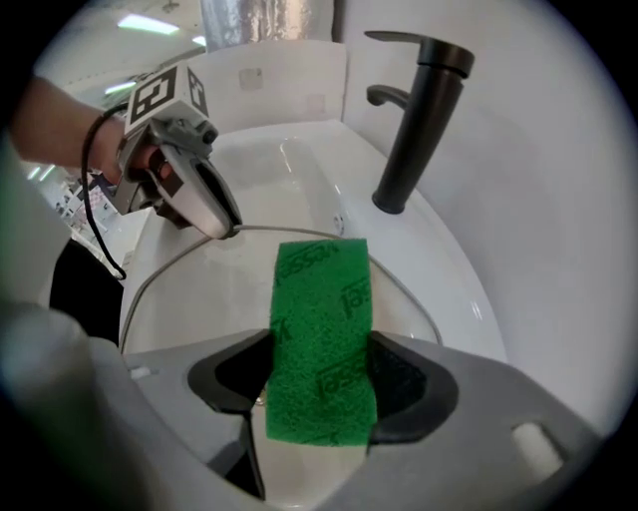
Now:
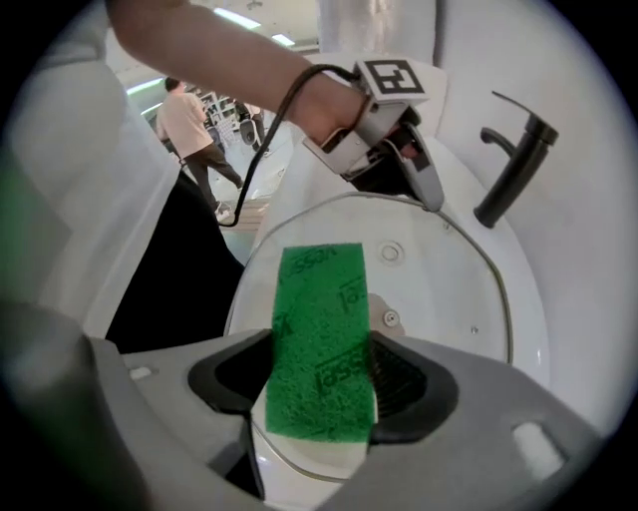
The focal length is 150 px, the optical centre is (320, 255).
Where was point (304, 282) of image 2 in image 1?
moved
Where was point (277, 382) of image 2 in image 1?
on the gripper
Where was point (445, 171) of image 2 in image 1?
[340, 155]
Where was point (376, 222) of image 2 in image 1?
[274, 233]
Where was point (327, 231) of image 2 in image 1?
[221, 258]
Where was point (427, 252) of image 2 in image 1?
hidden
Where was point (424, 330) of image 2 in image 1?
hidden
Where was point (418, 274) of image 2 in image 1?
hidden
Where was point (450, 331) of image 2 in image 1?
hidden
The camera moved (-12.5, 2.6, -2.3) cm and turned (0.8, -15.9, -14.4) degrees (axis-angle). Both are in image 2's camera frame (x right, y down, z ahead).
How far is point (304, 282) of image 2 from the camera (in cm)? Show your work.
Match in image 1: it moved, so can't triangulate
Estimated depth ≈ 9.7 cm
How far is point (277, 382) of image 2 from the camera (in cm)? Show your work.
Match in image 1: it moves with the camera, so can't triangulate
Estimated depth ≈ 7.5 cm
